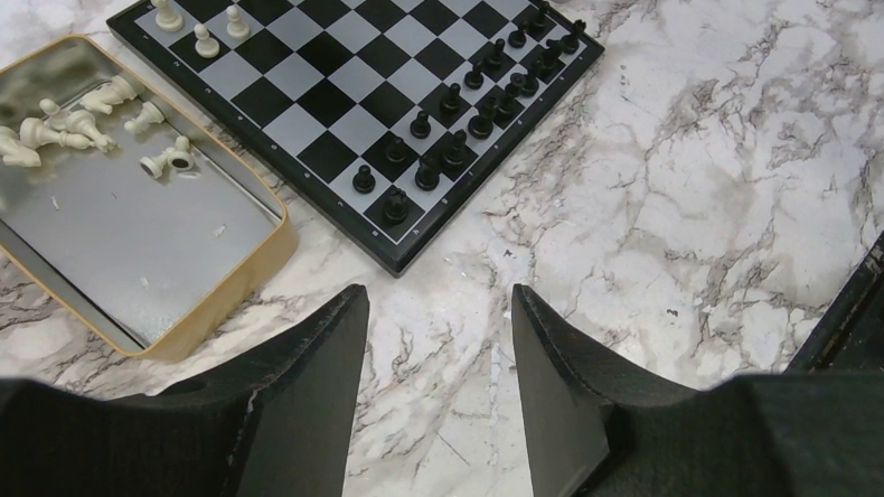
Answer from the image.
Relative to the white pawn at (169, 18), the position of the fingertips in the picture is lower.
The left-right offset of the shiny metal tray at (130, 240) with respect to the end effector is 209 millimeters left.
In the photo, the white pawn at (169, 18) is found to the left of the gripper.
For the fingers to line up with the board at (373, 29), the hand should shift 63 millimeters left.
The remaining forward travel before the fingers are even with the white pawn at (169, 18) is 266 millimeters.
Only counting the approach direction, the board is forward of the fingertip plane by 298 millimeters.
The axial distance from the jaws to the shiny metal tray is 119 millimeters.
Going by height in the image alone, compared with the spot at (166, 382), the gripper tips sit higher.
